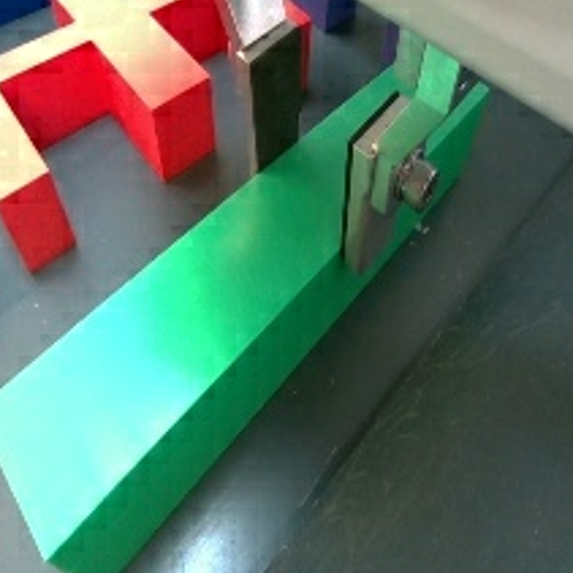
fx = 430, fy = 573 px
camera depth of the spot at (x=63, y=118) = 205 mm.
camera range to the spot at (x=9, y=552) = 126 mm.
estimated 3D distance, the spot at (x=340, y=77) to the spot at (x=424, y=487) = 188 mm.
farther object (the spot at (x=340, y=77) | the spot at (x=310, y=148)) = The spot at (x=340, y=77).
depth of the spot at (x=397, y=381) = 157 mm.
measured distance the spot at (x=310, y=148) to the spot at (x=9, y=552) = 142 mm.
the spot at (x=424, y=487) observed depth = 110 mm.
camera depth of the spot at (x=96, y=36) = 198 mm.
